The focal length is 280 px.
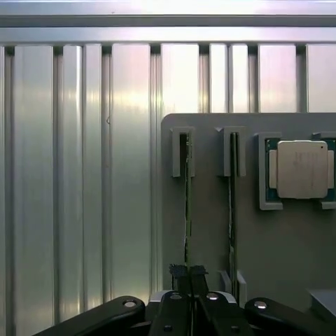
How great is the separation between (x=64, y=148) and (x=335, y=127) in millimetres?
218

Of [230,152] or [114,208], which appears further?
[114,208]

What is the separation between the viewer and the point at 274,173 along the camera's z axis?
0.20 metres

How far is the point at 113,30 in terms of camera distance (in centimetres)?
22.6

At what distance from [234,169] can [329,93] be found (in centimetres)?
11.2

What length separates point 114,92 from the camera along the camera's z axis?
226mm

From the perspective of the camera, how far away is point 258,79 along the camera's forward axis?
8.81 inches

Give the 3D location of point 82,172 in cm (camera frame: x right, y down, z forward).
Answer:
(-6.9, 0.4, 22.5)

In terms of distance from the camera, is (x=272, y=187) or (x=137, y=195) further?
(x=137, y=195)

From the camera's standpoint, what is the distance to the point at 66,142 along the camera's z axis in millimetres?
226

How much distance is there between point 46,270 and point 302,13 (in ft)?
0.97

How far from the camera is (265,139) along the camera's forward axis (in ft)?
0.67

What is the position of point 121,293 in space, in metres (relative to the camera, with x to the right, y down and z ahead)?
(-0.038, 0.102, 0.222)

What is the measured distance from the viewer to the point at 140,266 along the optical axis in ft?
0.73

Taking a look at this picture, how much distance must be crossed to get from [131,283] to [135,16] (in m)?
0.22

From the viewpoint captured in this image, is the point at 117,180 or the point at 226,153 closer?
the point at 226,153

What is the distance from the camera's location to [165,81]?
225mm

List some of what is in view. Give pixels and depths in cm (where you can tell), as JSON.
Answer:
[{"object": "holder", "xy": [287, 238], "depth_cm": 21.2}, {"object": "ram", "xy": [187, 203]}, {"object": "square silver processor chip", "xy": [302, 169], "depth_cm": 19.9}]
